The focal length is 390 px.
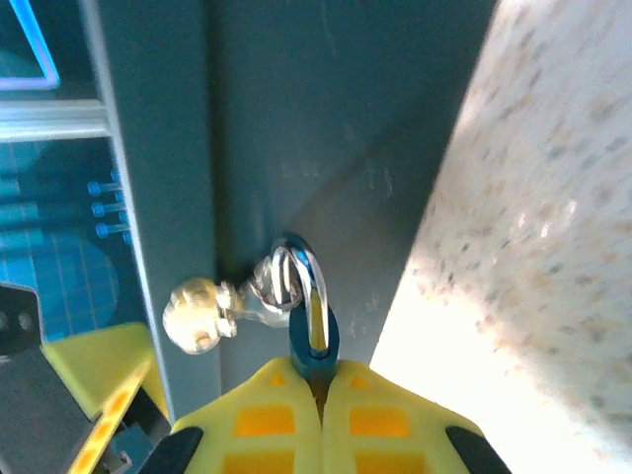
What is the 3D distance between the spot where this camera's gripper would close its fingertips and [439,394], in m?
0.045

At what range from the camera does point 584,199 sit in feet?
0.229

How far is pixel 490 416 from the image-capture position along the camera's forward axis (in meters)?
0.100

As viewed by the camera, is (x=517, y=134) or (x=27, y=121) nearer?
(x=517, y=134)

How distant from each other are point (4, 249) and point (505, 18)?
742mm

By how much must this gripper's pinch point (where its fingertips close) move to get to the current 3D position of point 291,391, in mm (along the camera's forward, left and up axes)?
(-17, 6, 5)

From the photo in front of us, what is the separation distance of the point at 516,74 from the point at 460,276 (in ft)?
0.161

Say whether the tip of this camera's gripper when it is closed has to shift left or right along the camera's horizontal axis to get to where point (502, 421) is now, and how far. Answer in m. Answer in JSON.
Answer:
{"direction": "right", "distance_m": 0.045}

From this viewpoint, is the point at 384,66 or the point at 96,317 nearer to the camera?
the point at 384,66

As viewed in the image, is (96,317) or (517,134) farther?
(96,317)

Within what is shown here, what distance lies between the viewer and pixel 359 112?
0.253 feet

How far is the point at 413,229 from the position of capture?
0.363 ft

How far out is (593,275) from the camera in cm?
7.0

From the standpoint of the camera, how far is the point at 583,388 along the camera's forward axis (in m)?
0.076

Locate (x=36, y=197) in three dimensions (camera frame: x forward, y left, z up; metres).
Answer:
(0.623, 0.458, 0.070)

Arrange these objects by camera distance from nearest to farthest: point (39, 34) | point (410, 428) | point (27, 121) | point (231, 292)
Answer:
1. point (410, 428)
2. point (231, 292)
3. point (39, 34)
4. point (27, 121)

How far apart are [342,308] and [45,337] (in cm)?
66.8

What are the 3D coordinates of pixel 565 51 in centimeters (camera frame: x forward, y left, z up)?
(6.8, -4.4, 3.4)

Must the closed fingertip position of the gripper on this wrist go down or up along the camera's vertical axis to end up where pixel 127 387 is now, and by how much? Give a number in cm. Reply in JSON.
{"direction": "down", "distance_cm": 2.4}

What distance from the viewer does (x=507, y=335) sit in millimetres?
91

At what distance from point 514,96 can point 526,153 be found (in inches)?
0.47

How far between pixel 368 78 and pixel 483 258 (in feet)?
0.165

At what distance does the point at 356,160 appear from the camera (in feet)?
0.276

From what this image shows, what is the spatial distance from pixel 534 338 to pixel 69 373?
0.507 ft

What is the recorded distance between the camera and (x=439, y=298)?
0.109 meters

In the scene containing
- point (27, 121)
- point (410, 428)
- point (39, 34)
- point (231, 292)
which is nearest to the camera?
point (410, 428)

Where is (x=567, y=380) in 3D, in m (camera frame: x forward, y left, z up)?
(0.079, -0.051, -0.029)
